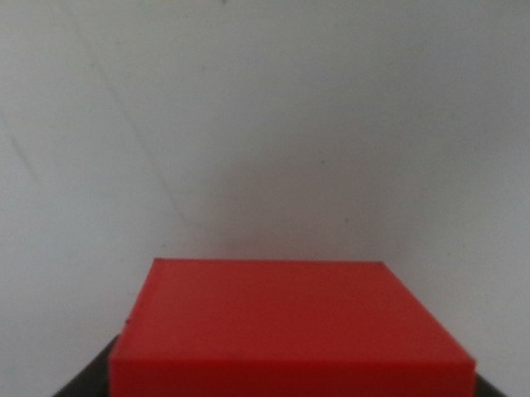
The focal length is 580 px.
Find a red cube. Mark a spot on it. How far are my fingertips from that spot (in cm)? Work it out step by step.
Where the fingertips would meet: pixel (269, 386), depth ≈ 11.9 cm
Red cube: pixel (289, 360), depth ≈ 8.4 cm
Forward = object depth − fingertip depth = 8.4 − 11.9 = -3.5 cm
Right of the fingertips ≈ 0.1 cm
Down from the fingertips ≈ -1.3 cm
Total distance = √(forward² + right² + down²) = √((-3.5)² + 0.1² + (-1.3)²) = 3.7 cm
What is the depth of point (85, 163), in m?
0.138
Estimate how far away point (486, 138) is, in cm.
14.1
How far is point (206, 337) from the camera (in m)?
0.091
